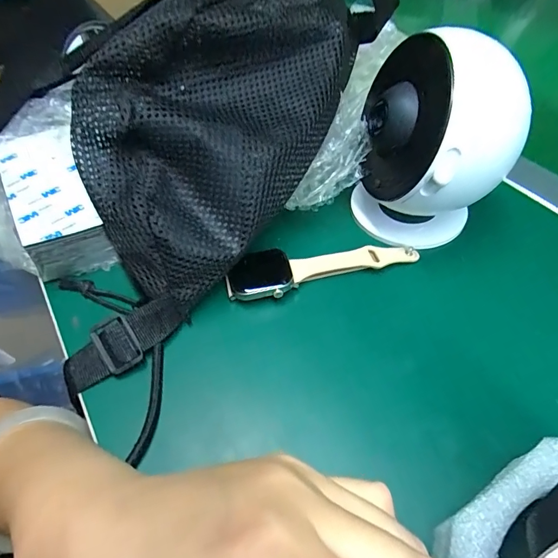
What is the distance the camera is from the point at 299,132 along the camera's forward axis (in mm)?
249

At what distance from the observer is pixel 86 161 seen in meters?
0.22

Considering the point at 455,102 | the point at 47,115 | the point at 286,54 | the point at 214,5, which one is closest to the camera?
the point at 455,102

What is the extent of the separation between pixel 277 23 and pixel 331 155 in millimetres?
89

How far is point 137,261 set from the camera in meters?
0.23

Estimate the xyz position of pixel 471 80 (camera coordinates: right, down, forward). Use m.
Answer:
(0.102, -0.105, 0.216)

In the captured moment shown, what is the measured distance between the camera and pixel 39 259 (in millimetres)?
256

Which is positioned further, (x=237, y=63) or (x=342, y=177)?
(x=342, y=177)

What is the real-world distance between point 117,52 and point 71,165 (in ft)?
0.35

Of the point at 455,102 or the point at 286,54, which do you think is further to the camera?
the point at 286,54

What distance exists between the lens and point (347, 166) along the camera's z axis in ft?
0.92

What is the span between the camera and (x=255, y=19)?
0.24 meters

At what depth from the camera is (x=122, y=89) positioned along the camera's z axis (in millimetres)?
211

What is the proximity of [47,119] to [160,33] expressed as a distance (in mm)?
145

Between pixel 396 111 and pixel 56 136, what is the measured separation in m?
0.25

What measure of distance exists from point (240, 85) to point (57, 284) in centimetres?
18.0

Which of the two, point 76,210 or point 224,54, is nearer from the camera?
point 224,54

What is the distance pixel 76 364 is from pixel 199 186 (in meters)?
0.13

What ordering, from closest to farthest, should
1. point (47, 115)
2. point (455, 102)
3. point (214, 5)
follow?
point (455, 102), point (214, 5), point (47, 115)

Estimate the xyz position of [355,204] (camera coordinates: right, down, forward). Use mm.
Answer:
(59, -58, 315)

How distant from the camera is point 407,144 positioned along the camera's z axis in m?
0.25

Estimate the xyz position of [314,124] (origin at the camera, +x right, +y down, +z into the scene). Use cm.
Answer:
(2.2, -9.6, 25.3)

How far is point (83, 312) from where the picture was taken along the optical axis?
0.27 m
